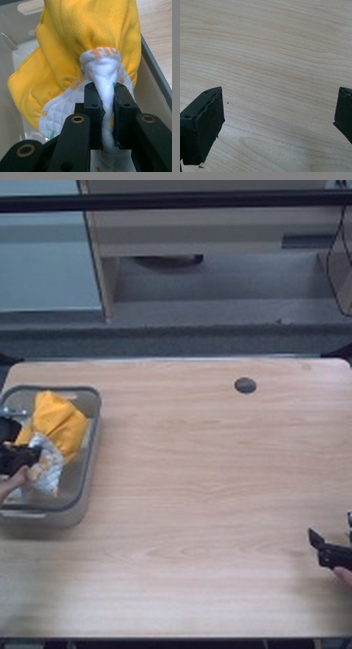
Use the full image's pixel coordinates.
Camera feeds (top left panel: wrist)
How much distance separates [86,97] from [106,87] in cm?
1.2

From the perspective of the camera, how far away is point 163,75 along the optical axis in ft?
0.516

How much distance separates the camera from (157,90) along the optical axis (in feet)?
0.546

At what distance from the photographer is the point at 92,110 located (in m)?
0.077

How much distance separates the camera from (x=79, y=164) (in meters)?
0.049

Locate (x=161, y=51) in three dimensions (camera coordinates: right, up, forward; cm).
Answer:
(13.1, 6.0, 26.7)

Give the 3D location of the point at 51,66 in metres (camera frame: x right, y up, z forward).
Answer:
(-0.034, 0.019, 0.153)

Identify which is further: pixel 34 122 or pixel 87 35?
pixel 34 122

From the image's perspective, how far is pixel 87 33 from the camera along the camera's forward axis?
0.087 metres

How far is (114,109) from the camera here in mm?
86

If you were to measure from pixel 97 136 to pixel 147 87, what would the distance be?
126 millimetres

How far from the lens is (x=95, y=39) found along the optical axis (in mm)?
87

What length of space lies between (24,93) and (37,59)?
1.64 inches

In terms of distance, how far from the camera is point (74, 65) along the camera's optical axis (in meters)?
0.132

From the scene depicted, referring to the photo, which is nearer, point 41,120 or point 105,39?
point 105,39

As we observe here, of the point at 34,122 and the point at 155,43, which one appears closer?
the point at 34,122

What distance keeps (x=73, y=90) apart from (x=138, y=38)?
0.071 meters
